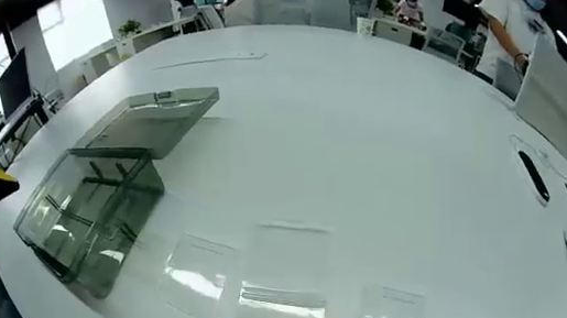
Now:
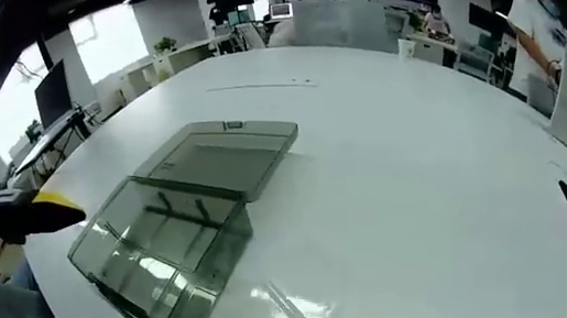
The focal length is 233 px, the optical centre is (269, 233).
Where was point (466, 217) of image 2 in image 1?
[400, 170]
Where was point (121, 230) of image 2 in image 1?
[60, 201]
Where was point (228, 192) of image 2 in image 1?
[140, 150]
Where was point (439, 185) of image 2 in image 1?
[371, 140]
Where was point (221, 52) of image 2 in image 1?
[184, 33]
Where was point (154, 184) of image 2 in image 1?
[87, 154]
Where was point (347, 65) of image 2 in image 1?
[299, 40]
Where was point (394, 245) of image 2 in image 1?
[308, 195]
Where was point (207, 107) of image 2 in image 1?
[153, 83]
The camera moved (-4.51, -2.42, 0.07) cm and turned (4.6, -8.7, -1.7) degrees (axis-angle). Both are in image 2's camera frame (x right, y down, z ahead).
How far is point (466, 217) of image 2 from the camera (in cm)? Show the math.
Same point in image 1: (400, 170)
Lens distortion: too large to triangulate
Depth by eye ≈ 17.1 cm
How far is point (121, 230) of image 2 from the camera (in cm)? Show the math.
Same point in image 1: (60, 201)
Lens distortion: too large to triangulate
Depth by eye ≈ 23.1 cm
